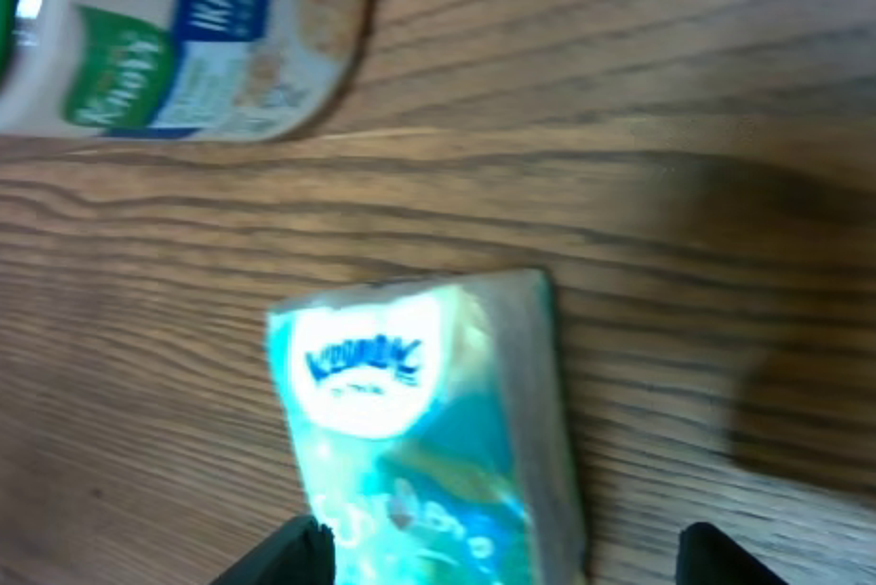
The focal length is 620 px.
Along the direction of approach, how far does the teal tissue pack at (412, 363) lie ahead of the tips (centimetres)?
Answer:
2.0 cm
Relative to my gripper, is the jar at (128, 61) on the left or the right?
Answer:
left
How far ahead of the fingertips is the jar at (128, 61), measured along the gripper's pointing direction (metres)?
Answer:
0.026 m
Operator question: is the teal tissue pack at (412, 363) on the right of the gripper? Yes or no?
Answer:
no
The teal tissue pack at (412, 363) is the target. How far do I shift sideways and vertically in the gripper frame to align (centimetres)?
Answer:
left: 1.8 cm, up: 2.2 cm
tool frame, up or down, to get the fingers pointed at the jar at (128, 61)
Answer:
up
